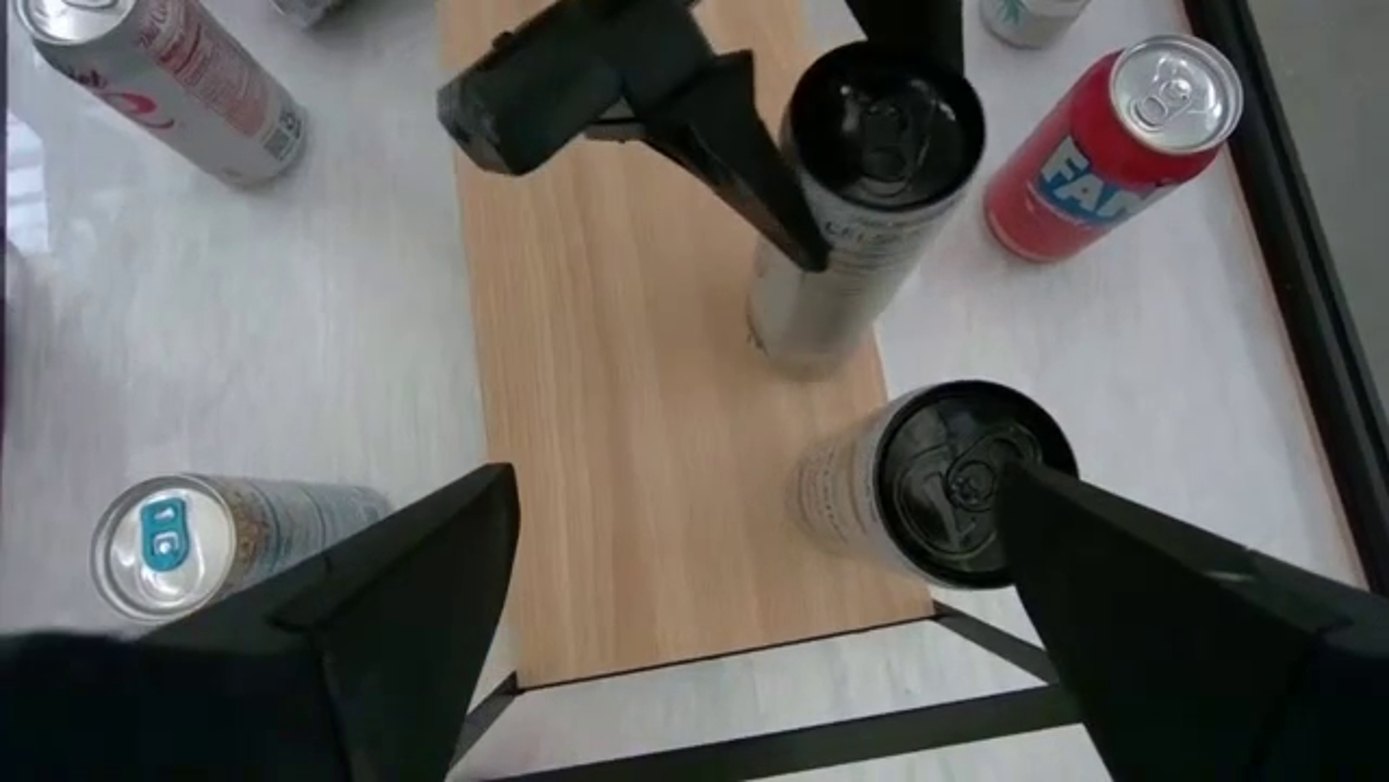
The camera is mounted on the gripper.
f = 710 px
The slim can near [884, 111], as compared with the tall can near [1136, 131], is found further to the left in the image.
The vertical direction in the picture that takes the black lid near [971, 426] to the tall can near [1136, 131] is up.
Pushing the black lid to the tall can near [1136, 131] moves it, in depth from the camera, farther
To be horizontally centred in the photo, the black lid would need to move left.
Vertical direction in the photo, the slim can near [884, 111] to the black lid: down.
